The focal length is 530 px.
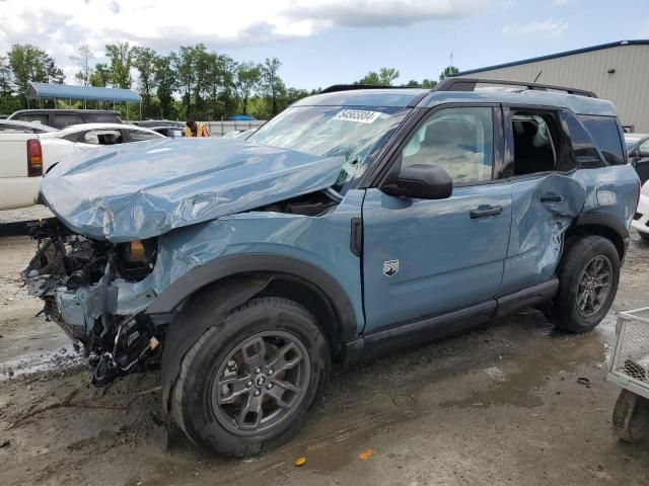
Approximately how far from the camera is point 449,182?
2754 mm

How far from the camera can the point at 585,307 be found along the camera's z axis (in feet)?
14.4

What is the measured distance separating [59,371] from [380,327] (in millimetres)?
2178

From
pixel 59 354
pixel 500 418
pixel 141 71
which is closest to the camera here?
pixel 500 418

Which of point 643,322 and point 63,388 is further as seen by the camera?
point 63,388

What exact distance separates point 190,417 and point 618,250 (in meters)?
3.87

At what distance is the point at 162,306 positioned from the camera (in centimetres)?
230

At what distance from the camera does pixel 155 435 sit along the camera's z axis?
2.84m

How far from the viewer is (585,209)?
13.3ft

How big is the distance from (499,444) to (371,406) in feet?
2.49

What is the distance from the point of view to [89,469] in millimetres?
2578

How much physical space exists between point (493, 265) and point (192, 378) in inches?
82.2

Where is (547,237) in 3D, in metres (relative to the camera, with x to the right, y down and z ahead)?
(1.63, -0.04, 3.84)

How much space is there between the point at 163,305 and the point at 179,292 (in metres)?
0.09

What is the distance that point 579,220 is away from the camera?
13.3ft

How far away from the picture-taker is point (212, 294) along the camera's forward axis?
249 cm

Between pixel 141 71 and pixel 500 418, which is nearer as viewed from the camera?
pixel 500 418

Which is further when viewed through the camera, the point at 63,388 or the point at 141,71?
the point at 141,71

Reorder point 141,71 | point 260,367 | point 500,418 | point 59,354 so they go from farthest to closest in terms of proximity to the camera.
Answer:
point 141,71 > point 59,354 > point 500,418 > point 260,367

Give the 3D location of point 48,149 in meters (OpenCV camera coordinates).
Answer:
(-4.22, -1.43, 8.03)

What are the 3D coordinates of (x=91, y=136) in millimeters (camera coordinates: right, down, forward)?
(-4418, -2031, 9984)

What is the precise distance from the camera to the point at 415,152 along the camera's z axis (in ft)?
10.2

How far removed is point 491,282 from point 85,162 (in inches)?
109
